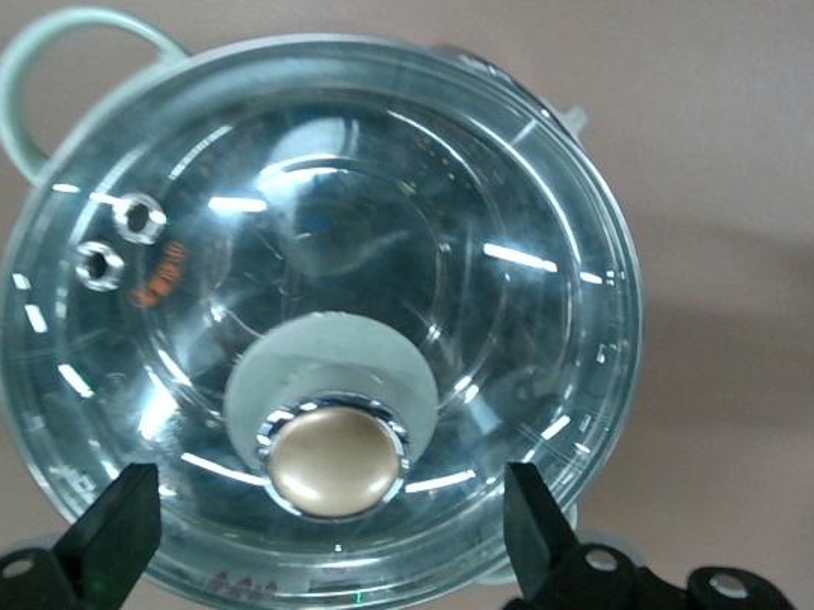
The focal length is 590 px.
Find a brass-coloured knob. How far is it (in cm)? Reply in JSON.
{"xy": [333, 453], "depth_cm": 17.1}
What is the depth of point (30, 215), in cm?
20.0
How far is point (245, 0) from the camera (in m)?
0.31
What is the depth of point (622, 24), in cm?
32.8
